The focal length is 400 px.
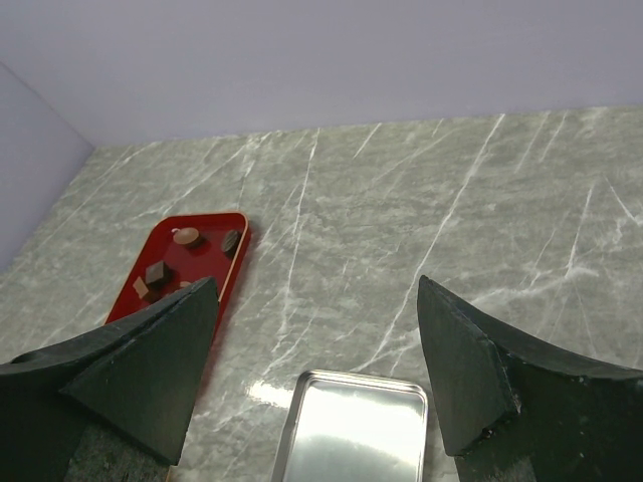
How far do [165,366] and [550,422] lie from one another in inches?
3.45

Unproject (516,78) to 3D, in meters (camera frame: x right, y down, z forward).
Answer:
(0.200, -0.171, 0.417)

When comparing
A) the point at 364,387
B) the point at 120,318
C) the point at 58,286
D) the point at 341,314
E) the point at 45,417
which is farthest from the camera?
the point at 58,286

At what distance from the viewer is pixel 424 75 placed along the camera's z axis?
451 millimetres

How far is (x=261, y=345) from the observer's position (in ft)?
1.323

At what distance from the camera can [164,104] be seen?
643 millimetres

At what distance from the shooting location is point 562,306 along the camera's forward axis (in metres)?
0.317

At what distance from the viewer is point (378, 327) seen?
0.367m

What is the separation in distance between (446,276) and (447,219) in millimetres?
65

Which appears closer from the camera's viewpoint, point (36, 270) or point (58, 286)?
point (58, 286)

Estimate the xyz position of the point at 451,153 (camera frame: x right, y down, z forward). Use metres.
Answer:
(0.139, -0.097, 0.447)

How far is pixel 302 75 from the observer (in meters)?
0.507

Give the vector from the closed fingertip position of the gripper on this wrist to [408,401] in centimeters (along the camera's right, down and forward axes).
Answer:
(7.0, 11.4, 17.2)

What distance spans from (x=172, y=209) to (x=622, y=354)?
1.836ft

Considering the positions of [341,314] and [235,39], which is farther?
[235,39]

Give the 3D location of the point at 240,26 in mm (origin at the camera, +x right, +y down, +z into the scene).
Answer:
(-108, -258, 476)

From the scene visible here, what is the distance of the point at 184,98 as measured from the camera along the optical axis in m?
0.616

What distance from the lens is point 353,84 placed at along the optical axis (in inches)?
19.38

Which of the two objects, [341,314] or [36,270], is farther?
[36,270]

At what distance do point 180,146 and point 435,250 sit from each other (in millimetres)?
500

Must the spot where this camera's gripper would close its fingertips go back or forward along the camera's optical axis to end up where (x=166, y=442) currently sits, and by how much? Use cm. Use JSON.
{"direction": "back", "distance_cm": 4.6}

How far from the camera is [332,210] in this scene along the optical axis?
468 mm

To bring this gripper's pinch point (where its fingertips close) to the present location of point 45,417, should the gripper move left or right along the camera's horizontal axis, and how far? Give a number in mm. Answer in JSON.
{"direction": "left", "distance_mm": 38}

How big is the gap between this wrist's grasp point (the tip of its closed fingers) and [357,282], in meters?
0.256

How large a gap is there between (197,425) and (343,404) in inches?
5.97

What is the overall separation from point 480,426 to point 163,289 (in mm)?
484

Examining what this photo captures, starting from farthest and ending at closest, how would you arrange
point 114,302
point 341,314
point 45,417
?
point 114,302 > point 341,314 > point 45,417
